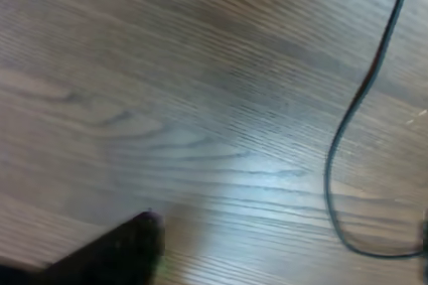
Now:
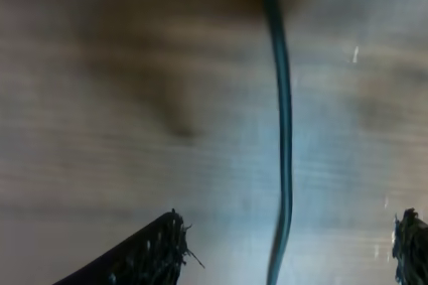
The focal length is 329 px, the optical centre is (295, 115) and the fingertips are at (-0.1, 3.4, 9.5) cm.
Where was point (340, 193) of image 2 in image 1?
[406, 70]
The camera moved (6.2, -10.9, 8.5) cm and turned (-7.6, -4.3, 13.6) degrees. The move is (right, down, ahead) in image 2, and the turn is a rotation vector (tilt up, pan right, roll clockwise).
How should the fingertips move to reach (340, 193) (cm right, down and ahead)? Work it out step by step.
In image 1: (406, 70)
Lens distortion: small
With the camera's turn undone = (406, 70) rotated by (7.6, 4.3, -13.6) degrees = (418, -7)
Disparity in y = -7 − 193 = -200 px
Pixels from centre = -7 − 115 = -122 px
Depth = (focal length × move down − pixels from centre × move ahead) / disparity = (329 × (-10.9) − (-122) × 8.5) / (-200) = (-3586.1 − (-1037)) / (-200) = -2549.1 / (-200) = 12.7 cm
Right of the camera = (x − centre x) × depth / focal length = (340 − 295) × 12.7 / 329 = 1.7 cm
Down from the camera = (y − centre y) × depth / focal length = (193 − 115) × 12.7 / 329 = 3.0 cm
From the fingertips = (right, down, depth) − fingertips = (1.7, 3.0, 12.7) − (-0.1, 3.4, 9.5) = (1.8, -0.4, 3.2) cm
Between the fingers? no
